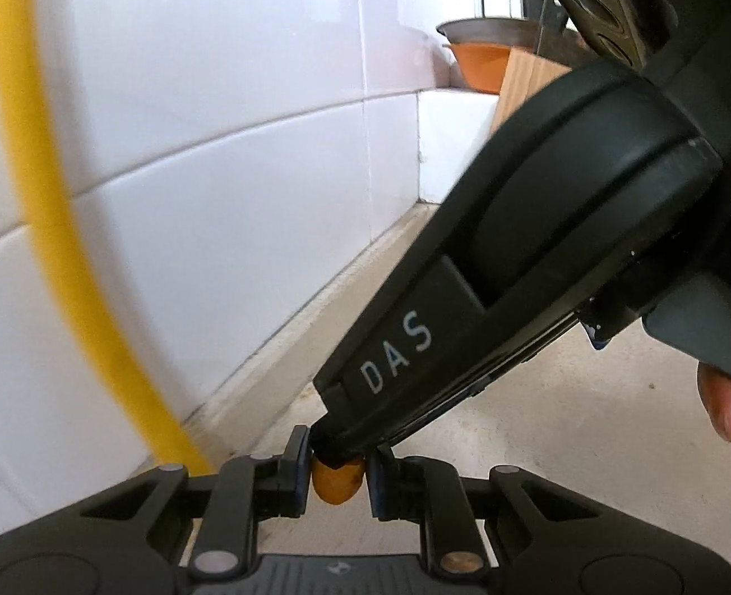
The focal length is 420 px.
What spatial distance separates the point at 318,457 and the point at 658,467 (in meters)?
0.23

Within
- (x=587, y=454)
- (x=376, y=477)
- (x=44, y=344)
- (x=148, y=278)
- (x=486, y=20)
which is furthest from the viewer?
(x=486, y=20)

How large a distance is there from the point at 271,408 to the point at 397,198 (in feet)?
0.84

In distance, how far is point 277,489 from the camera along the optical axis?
0.09 m

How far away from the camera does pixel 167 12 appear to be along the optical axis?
0.474 ft

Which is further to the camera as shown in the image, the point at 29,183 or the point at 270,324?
the point at 270,324

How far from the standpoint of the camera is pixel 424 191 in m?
0.43

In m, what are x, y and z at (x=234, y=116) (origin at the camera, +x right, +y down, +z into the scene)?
(-0.068, -0.099, 0.204)

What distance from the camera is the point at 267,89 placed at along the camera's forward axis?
0.22 meters

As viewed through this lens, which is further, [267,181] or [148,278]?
[267,181]

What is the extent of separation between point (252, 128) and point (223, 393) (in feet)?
0.50

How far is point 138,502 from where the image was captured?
0.240ft

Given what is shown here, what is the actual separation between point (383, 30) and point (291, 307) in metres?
0.27

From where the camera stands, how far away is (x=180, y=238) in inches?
7.48

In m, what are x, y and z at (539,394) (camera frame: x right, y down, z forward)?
(0.121, 0.065, 0.267)

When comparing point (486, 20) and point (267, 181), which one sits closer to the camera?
point (267, 181)

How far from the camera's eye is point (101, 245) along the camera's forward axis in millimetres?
149

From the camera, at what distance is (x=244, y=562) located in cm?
5.5

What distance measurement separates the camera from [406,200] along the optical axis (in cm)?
44.6

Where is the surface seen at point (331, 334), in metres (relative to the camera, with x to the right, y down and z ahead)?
(-0.026, 0.028, 0.318)

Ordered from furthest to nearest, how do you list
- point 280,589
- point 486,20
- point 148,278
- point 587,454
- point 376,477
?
point 486,20, point 587,454, point 148,278, point 376,477, point 280,589

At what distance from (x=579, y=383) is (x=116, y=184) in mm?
310

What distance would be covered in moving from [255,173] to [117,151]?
94 mm
